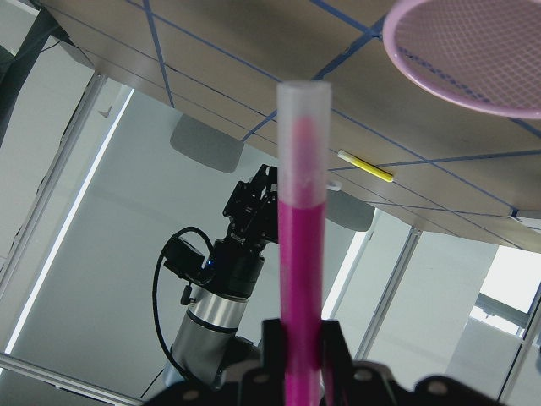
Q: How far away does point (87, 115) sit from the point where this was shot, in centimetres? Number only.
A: 118.6
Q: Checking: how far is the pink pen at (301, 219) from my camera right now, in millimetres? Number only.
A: 129
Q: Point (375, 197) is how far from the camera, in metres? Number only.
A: 1.217
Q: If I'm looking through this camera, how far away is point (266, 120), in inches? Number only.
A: 33.8
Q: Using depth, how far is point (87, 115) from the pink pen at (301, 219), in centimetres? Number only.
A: 122.9
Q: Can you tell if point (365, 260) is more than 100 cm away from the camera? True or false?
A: true
